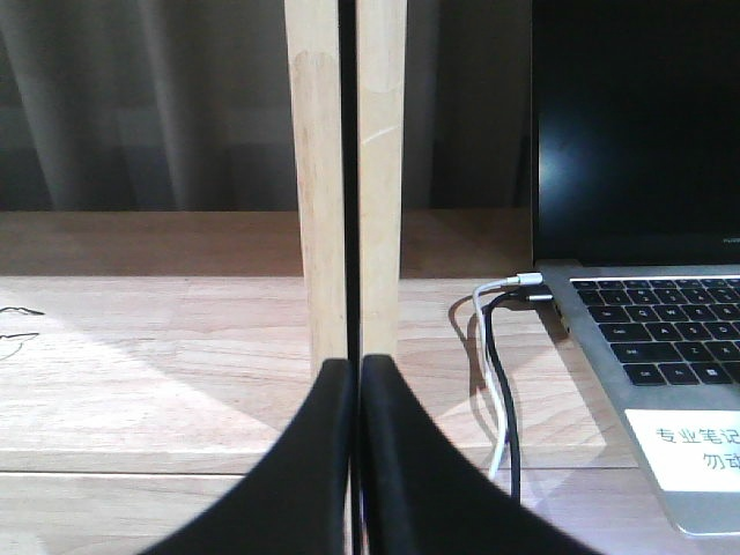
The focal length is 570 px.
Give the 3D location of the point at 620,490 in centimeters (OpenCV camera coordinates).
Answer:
(14.2, 12.9, 31.1)

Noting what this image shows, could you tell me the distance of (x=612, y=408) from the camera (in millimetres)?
312

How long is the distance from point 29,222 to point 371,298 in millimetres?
462

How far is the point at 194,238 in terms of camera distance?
509mm

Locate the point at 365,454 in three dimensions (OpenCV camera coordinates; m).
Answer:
(0.002, 0.034, 0.096)

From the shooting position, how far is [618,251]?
0.442 m

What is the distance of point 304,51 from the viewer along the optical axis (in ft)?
0.668

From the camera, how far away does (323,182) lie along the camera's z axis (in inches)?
8.62

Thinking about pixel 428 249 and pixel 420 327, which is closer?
pixel 420 327

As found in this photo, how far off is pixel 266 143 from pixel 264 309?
28.5cm

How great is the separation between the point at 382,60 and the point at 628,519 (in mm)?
286

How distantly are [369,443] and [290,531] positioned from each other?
0.031 metres

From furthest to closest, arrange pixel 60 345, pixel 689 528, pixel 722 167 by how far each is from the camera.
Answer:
pixel 722 167, pixel 60 345, pixel 689 528

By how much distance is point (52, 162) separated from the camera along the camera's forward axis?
0.633m

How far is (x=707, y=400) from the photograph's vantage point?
0.313 meters

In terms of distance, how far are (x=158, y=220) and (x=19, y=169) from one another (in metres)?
0.215

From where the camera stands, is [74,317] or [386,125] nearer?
[386,125]

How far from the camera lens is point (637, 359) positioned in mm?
342

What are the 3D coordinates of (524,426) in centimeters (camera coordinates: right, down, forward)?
(9.2, 9.5, 31.5)

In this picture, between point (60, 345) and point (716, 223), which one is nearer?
point (60, 345)

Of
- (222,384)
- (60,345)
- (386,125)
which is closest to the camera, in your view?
(386,125)

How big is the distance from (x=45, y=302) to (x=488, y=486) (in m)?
0.428

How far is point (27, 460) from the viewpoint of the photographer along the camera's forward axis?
308 millimetres
